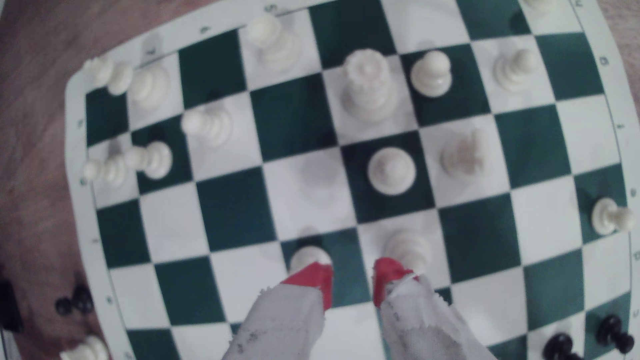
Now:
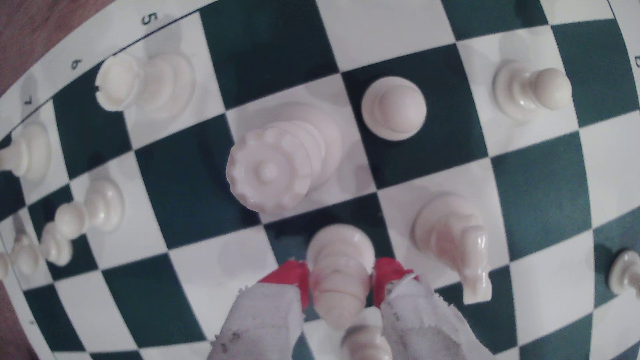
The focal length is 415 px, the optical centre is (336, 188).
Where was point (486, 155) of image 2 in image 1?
[490, 112]
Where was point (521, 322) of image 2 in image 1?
[522, 244]
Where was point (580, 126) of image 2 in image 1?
[556, 100]
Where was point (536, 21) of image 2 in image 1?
[523, 32]
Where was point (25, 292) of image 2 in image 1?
[98, 211]
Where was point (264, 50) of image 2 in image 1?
[351, 36]
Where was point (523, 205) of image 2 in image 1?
[517, 149]
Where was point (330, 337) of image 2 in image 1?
[377, 239]
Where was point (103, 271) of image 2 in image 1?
[197, 183]
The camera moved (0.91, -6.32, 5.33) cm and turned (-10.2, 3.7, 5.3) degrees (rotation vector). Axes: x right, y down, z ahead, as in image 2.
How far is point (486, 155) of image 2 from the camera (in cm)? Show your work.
Same point in image 1: (490, 112)
Lens distortion: too large to triangulate
Depth ≈ 12.2 cm
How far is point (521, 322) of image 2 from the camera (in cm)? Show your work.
Same point in image 1: (522, 244)
Lens distortion: too large to triangulate
Depth ≈ 13.1 cm
